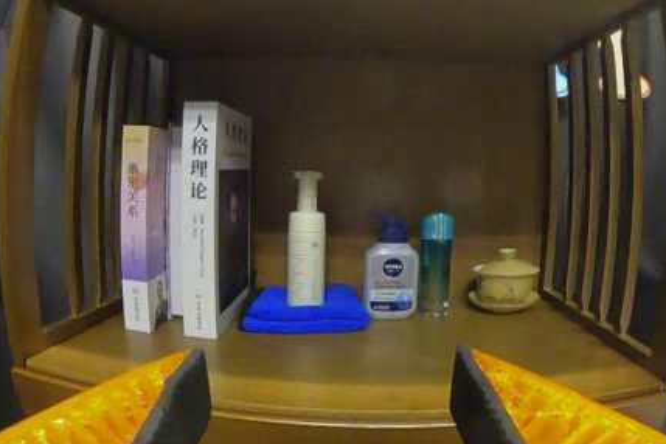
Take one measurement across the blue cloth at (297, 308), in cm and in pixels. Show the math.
Real span: about 13.5 cm
Edges: (247, 310), (363, 307)
Apparent span = sqrt((363 - 247)^2 + (310 - 307)^2) = 116 px
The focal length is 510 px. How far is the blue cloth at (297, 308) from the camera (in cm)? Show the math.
Depth = focal length * real span / apparent span = 510 * 13.5 / 116 = 59.4 cm
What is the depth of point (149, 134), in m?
0.496
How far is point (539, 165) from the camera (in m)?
0.739
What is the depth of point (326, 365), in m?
0.453
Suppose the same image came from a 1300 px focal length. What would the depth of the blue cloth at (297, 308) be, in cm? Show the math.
Depth = focal length * real span / apparent span = 1300 * 13.5 / 116 = 151.3 cm
